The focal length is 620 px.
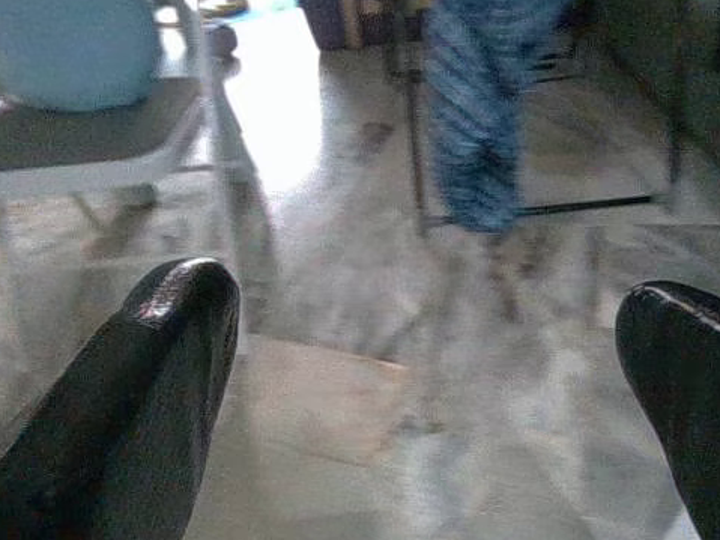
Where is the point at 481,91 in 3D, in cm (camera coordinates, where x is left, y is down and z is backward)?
(-13.8, -20.3, -68.2)

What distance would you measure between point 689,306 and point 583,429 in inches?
34.62

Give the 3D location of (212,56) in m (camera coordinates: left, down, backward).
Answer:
(0.241, -0.350, -1.008)

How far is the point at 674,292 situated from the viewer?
9.4cm

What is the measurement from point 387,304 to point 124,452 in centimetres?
104.7

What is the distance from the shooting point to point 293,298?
113.5 cm

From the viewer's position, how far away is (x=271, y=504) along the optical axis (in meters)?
0.850

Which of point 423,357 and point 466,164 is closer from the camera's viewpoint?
point 466,164

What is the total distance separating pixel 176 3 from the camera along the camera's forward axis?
102.5 cm

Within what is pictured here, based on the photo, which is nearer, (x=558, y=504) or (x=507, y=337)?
(x=558, y=504)

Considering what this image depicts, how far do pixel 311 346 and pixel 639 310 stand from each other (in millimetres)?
967

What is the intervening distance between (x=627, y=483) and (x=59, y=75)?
3.353 feet

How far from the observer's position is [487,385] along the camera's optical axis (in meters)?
0.955

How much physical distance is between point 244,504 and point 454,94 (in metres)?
0.612

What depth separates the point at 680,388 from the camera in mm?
81

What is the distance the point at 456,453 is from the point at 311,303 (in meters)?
0.393

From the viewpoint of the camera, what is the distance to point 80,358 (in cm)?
7.2

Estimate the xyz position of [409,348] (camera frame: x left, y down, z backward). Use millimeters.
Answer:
(-84, 132, -1026)

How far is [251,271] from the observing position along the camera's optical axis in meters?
1.200

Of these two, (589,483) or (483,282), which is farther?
(483,282)

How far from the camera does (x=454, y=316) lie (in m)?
1.070
